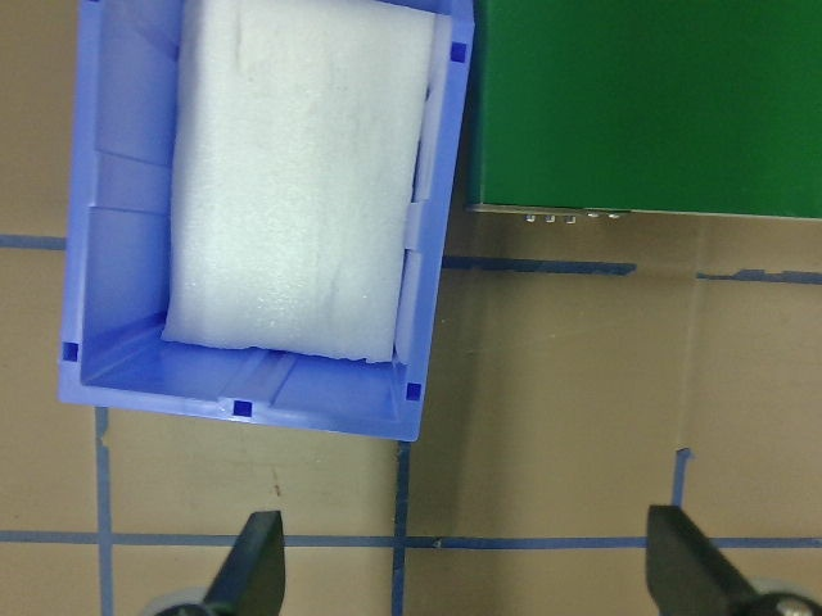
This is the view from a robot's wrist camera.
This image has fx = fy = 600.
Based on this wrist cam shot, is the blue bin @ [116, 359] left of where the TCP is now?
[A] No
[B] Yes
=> B
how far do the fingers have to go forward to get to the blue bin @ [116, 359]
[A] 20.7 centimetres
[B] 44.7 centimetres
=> A
